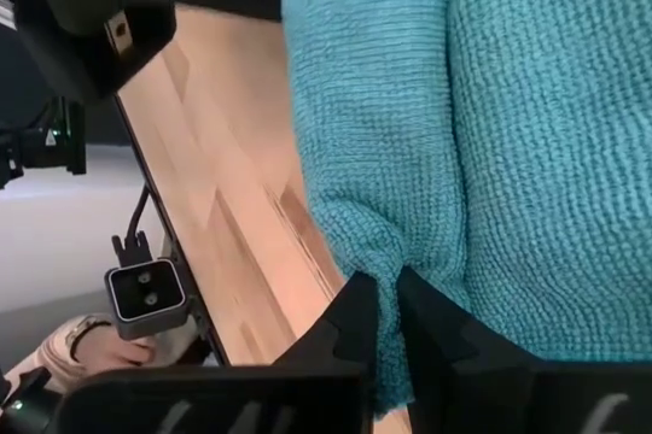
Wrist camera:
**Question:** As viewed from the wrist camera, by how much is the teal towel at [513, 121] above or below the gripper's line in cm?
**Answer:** Around 4.4 centimetres up, I think.

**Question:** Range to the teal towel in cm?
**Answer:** Around 9.6 centimetres.

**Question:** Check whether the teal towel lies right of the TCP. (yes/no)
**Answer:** Yes.

